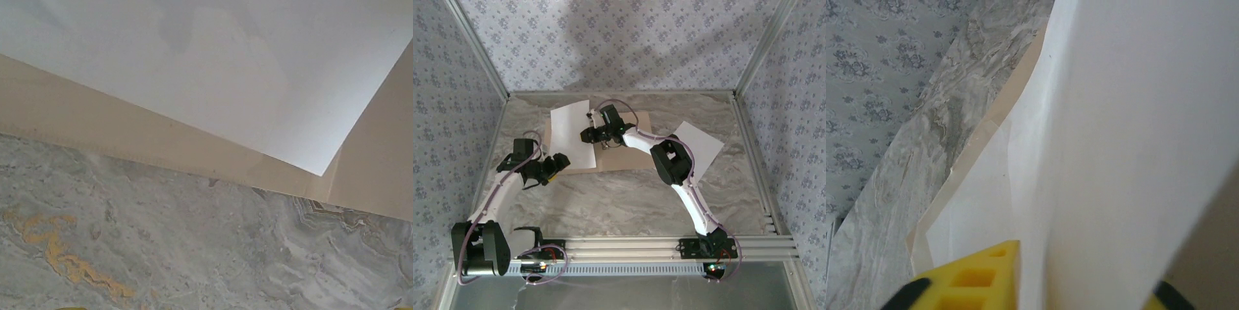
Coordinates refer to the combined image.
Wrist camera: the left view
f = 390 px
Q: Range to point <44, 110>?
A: 15.4 cm.
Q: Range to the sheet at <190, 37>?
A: 18.3 cm.
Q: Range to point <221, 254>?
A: 21.3 cm.
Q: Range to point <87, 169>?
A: 16.6 cm.
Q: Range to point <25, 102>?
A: 15.0 cm.
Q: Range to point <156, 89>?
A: 17.8 cm.
